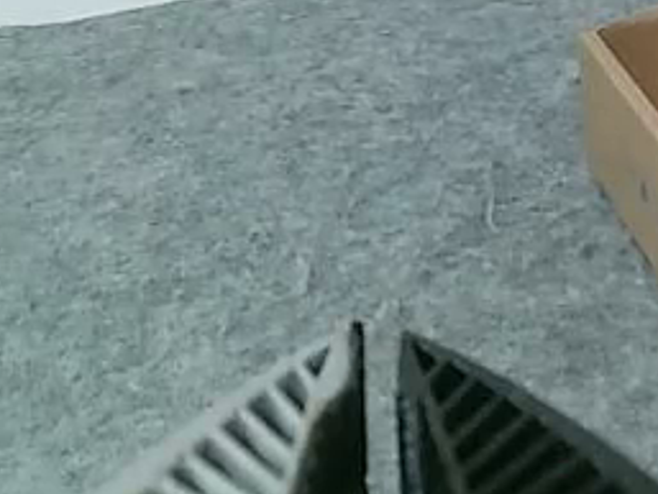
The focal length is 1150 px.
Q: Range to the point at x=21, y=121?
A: 43.7 centimeters
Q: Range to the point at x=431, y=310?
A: 32.9 centimeters
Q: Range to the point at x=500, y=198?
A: 36.0 centimeters
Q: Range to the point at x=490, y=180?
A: 36.7 centimeters
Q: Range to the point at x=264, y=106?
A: 41.9 centimeters
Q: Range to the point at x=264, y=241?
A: 36.4 centimeters
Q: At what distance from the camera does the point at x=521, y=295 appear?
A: 32.7 centimeters
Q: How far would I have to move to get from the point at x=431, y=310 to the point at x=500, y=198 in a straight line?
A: 5.2 centimeters
